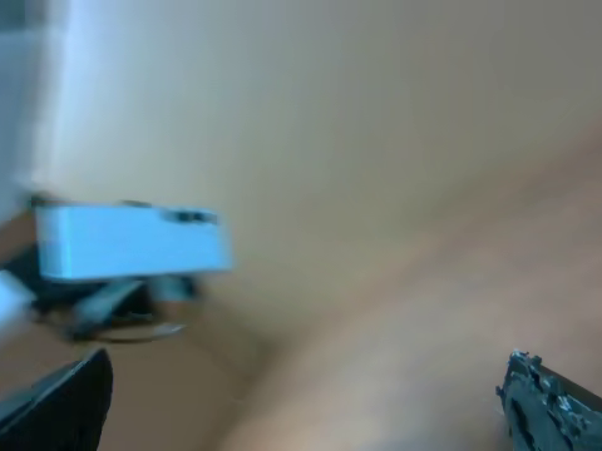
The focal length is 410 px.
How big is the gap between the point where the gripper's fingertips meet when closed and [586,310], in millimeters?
319

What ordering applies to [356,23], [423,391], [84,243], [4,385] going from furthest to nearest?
[4,385]
[356,23]
[423,391]
[84,243]

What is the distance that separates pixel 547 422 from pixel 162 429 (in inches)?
41.65

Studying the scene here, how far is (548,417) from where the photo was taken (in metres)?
0.077

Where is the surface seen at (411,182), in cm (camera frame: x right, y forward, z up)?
(18.5, 67.3, 7.2)

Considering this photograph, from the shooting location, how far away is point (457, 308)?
46.8cm

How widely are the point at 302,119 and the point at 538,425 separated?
63.7cm

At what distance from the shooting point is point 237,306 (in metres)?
1.108

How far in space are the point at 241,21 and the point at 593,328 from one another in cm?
58.9

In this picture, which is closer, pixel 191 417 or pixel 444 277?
pixel 444 277

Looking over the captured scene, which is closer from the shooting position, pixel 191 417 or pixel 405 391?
pixel 405 391

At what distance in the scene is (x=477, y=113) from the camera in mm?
567

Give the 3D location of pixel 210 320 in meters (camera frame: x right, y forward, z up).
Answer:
(-0.262, 1.182, -0.274)

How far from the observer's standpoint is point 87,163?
97.4 centimetres

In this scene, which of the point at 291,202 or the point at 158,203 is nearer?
the point at 291,202

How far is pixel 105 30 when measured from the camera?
28.37 inches

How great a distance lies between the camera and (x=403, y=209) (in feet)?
2.342

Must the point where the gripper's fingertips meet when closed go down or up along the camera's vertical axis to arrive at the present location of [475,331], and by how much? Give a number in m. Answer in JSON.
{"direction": "down", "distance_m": 0.075}

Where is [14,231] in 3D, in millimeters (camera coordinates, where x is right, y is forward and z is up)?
(-795, 1135, -16)

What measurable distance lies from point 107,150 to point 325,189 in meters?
0.520

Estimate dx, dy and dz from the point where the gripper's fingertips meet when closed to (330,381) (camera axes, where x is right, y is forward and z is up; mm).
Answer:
(45, 534, -207)

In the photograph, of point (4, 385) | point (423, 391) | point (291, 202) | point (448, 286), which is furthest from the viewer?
point (4, 385)

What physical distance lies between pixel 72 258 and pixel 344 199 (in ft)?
1.655

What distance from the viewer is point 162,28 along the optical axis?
2.214 feet

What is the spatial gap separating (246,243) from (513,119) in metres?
0.596

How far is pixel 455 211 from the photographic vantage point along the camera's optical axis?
2.114 feet

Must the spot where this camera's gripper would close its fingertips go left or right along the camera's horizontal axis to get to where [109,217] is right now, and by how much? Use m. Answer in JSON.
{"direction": "left", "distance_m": 0.169}
